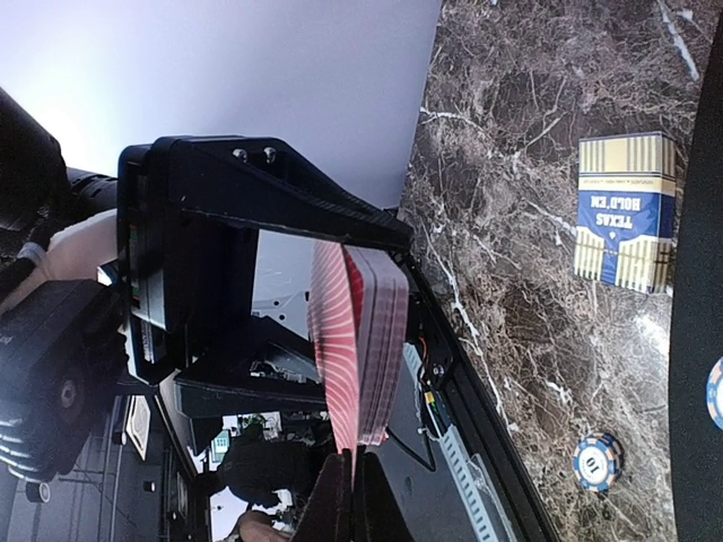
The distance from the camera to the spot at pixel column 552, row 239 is 27.2 centimetres.
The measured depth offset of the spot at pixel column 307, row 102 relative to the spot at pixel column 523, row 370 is 20.0 centimetres.
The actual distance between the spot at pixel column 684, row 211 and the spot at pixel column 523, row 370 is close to 19.4 centimetres.
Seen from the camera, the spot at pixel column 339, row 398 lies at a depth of 12.3 centimetres.
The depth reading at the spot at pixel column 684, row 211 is 15.7 centimetres.
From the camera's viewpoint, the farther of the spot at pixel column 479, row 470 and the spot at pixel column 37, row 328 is the spot at pixel column 479, row 470.
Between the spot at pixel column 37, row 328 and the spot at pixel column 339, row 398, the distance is 9.2 centimetres.
